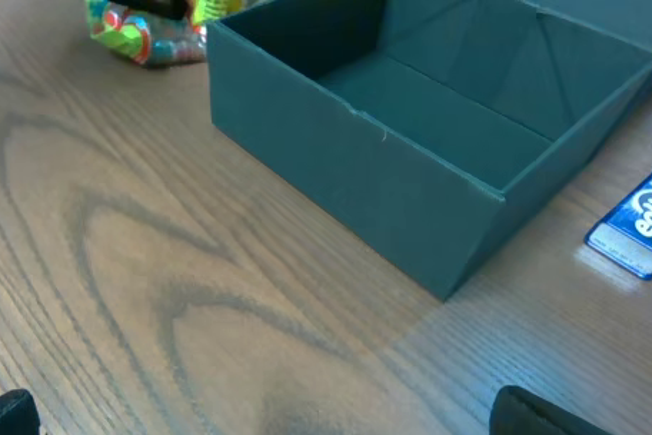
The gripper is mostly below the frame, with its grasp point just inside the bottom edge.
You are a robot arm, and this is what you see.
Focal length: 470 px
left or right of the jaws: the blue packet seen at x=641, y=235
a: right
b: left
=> a
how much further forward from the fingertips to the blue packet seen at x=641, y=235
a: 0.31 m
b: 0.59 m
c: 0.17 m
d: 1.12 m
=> c
